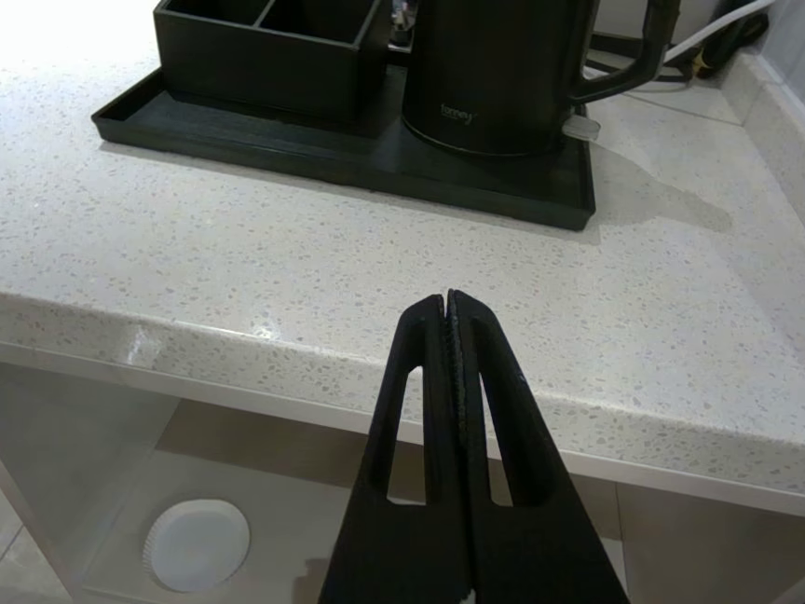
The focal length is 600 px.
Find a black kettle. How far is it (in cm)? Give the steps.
Position in the image: (496, 87)
Opposite edges: (407, 78), (652, 78)
Size in the image = 652 - 407 = 245 px
Real size ~ 17.9 cm
Depth = focal length * real size / size in the image = 600 * 17.9 / 245 = 43.8 cm
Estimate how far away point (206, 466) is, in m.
0.702
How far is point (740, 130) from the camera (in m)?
0.562
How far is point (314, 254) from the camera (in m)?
0.350
